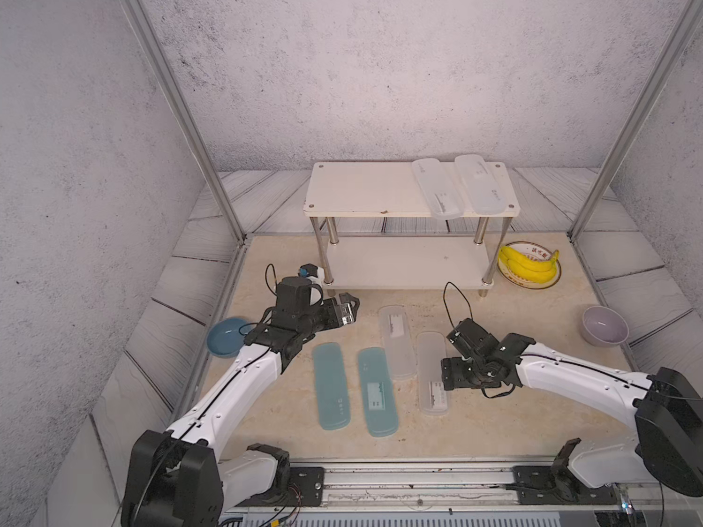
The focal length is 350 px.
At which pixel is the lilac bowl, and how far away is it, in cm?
(596, 318), 94.9 cm
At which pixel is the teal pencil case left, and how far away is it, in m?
(334, 406), 0.846 m
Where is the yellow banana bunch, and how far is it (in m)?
(529, 269), 1.062 m
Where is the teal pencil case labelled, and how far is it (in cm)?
(377, 386), 87.6 cm
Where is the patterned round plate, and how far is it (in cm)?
(533, 251), 117.2 cm
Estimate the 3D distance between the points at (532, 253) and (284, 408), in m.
0.875
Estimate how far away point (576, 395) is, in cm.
52.1
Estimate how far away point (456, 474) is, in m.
0.770
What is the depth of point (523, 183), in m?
1.123
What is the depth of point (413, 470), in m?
0.781
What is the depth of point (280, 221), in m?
1.242
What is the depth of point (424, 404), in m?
0.854
